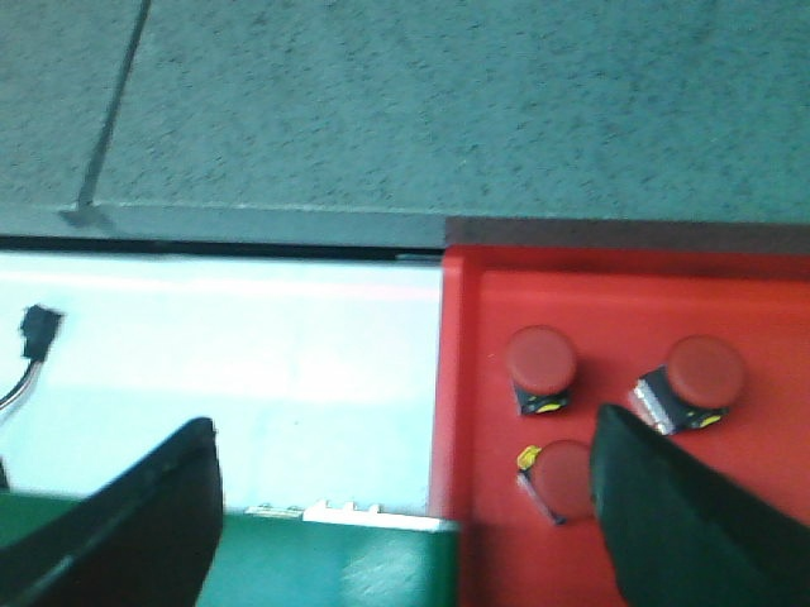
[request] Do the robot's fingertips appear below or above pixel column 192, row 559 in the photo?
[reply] above
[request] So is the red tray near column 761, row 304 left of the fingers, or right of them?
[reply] right
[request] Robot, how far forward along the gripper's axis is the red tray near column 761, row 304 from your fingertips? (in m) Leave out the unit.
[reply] 0.261
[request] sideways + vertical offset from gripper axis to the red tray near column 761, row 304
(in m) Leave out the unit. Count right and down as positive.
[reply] 0.223, 0.074
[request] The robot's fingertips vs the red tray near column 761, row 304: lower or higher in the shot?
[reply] lower
